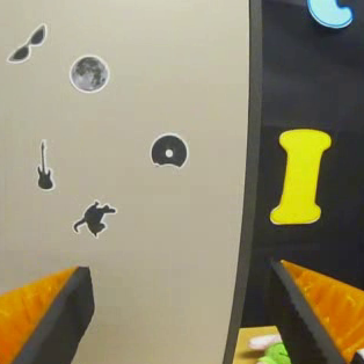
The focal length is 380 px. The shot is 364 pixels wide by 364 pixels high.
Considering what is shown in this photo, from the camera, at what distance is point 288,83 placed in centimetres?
93.9

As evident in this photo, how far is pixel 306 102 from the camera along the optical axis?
957mm

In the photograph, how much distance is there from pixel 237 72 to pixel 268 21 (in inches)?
23.88

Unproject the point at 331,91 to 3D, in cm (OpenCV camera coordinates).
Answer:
(42.8, -27.0, 96.2)

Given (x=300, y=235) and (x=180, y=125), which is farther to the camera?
(x=300, y=235)

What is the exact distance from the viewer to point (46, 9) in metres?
0.342

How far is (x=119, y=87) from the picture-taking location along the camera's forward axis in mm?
383

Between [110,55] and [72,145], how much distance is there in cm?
11.9

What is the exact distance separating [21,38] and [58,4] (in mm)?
59

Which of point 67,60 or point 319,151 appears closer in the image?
point 67,60

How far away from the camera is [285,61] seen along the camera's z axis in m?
0.922

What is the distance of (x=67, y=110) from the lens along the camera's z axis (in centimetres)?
37.4

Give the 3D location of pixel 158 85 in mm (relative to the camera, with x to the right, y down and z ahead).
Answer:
(-26, -120, 393)

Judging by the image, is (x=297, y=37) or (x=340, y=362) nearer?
(x=340, y=362)

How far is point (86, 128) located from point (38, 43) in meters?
0.118

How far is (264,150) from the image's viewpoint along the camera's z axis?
37.88 inches

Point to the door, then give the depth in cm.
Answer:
(124,57), 37.7 cm

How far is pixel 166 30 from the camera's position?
382 millimetres
